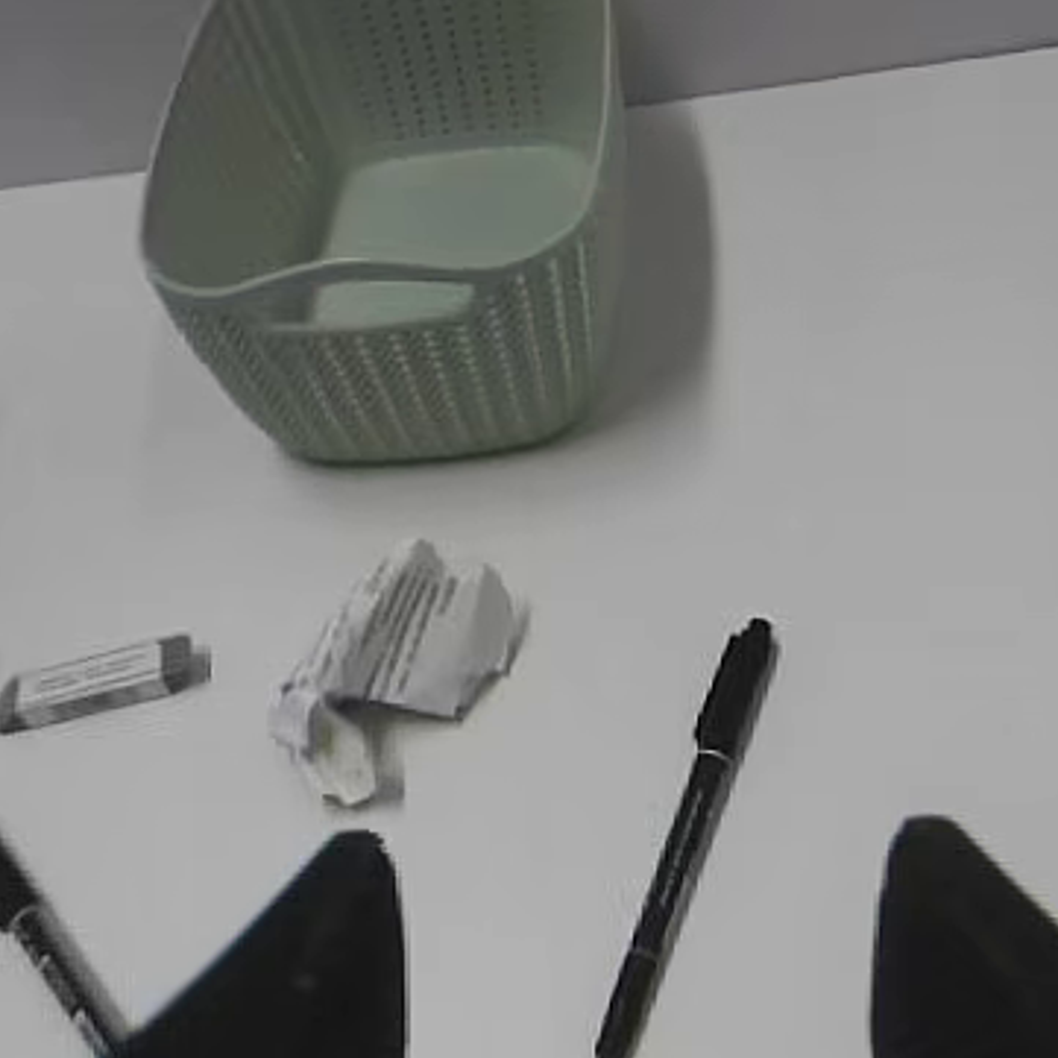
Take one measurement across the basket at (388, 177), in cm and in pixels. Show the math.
Real span ~ 14.8 cm
Edges: (145, 225), (619, 225)
Span in the image = 619 - 145 = 474 px
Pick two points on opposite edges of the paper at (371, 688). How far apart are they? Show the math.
Real span ~ 8.0 cm
Edges: (297, 763), (492, 568)
Span in the image = sqrt((492 - 297)**2 + (763 - 568)**2) = 276 px
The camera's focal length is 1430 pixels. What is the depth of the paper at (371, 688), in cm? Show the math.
Distance from the camera = focal length * real span / span in the image = 1430 * 8.0 / 276 = 41.4 cm
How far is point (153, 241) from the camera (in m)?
0.444
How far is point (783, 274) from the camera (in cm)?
53.3
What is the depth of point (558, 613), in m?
0.451
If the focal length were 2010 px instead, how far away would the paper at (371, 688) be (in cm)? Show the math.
Distance from the camera = focal length * real span / span in the image = 2010 * 8.0 / 276 = 58.3 cm
